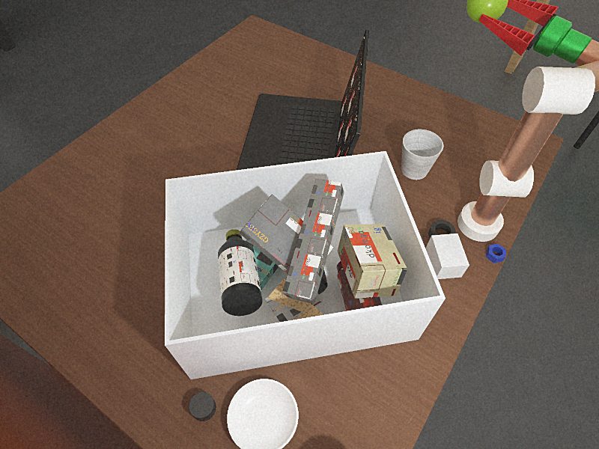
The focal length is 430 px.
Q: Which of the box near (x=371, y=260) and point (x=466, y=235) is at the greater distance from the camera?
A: Point (x=466, y=235)
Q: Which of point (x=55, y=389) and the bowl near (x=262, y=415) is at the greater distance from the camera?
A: Point (x=55, y=389)
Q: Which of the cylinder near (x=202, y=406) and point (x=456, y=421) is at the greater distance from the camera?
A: Point (x=456, y=421)
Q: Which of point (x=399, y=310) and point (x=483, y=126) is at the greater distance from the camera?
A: Point (x=483, y=126)
